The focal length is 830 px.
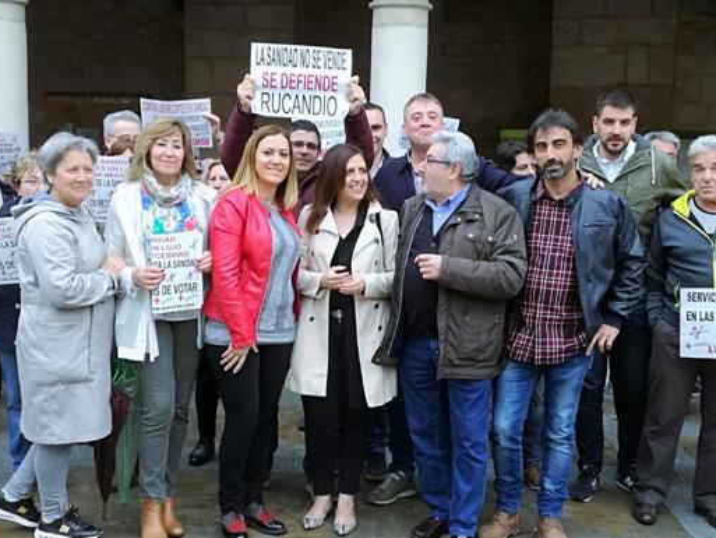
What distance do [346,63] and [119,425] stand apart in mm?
2451

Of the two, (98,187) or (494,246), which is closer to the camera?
(494,246)

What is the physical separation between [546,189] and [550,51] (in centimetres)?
907

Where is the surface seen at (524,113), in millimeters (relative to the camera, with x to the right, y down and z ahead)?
(2572, -2399, 12871)

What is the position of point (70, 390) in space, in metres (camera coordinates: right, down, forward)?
(-1.29, 0.55, 3.77)

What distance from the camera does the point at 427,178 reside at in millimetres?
3957

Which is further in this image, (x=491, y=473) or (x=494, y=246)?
(x=491, y=473)

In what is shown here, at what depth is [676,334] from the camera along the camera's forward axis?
171 inches

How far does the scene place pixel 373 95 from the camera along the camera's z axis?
25.5 feet

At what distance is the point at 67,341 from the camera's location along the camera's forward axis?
12.3 feet

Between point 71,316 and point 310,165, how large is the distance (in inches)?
60.0

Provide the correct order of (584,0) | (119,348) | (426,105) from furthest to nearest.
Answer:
1. (584,0)
2. (426,105)
3. (119,348)

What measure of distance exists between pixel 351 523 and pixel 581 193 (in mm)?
2007

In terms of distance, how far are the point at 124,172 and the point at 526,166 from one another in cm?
250

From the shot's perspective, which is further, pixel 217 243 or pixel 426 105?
pixel 426 105

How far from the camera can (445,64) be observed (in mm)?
12904

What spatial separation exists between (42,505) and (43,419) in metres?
0.51

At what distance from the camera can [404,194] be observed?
15.3ft

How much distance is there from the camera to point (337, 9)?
42.1 ft

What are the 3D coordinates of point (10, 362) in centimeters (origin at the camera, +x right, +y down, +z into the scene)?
(-191, 51, 460)

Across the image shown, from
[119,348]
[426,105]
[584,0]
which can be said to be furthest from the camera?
[584,0]

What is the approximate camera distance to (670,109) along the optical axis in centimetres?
1148

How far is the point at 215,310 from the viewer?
13.0 ft
